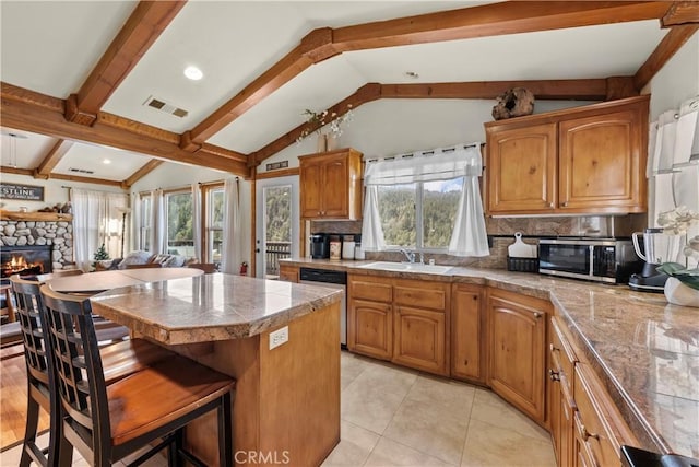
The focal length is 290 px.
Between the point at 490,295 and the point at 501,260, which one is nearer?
the point at 490,295

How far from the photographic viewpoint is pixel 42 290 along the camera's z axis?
102cm

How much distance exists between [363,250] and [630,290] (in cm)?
232

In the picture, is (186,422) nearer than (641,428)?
No

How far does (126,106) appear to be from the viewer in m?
3.24

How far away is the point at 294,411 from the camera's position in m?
1.35

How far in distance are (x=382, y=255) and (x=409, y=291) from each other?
0.91 metres

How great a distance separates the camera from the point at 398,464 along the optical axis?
1.60 metres

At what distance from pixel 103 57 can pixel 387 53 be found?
101 inches

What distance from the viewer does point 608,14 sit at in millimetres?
1601

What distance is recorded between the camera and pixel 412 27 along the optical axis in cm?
211

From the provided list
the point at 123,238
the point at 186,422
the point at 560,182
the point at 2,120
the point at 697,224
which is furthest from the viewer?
the point at 123,238

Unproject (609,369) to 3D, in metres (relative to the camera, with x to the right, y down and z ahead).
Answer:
(0.66, 0.34, 0.73)

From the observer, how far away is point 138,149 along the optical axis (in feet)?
11.7

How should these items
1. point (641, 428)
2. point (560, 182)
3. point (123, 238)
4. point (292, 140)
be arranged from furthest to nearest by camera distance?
point (123, 238) > point (292, 140) > point (560, 182) > point (641, 428)

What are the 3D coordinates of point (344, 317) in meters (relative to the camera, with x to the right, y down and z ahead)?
(-0.05, 0.86, 2.95)

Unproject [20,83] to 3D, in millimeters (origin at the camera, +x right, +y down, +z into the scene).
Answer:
(-3088, -1403, 2707)

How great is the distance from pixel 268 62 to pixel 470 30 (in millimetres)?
1934

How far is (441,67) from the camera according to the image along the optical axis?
266 centimetres

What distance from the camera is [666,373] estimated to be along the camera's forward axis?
0.71 metres

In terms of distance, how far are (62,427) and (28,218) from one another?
6.89 metres

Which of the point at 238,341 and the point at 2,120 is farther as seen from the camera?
the point at 2,120

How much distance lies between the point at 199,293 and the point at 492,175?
2337 mm
